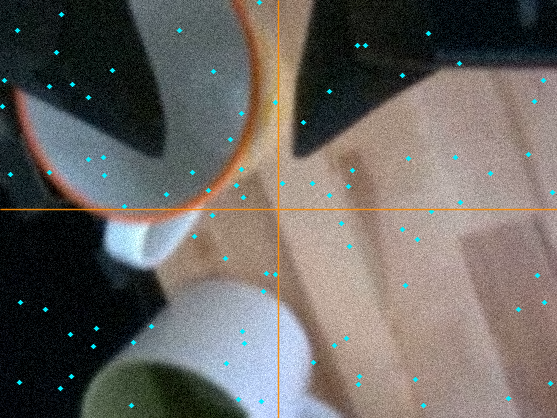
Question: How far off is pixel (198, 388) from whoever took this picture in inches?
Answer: The distance between the lens and pixel (198, 388) is 9.9 inches.

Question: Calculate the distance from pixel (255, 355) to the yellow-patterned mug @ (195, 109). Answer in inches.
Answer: Measured point to point, pixel (255, 355) and the yellow-patterned mug @ (195, 109) are 5.5 inches apart.

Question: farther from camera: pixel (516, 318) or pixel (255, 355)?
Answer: Of the pair pixel (516, 318) and pixel (255, 355), the one farther out is pixel (516, 318).

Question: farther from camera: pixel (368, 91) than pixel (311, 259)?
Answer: nope

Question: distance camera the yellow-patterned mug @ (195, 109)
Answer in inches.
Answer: The depth of the yellow-patterned mug @ (195, 109) is 8.6 inches.

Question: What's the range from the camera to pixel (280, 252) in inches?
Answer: The estimated depth of pixel (280, 252) from the camera is 9.0 inches.

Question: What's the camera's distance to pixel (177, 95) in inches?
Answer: Measured from the camera, pixel (177, 95) is 8.6 inches away.

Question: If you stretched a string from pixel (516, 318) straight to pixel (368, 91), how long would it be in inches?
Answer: A straight line from pixel (516, 318) to pixel (368, 91) would be 7.7 inches long.

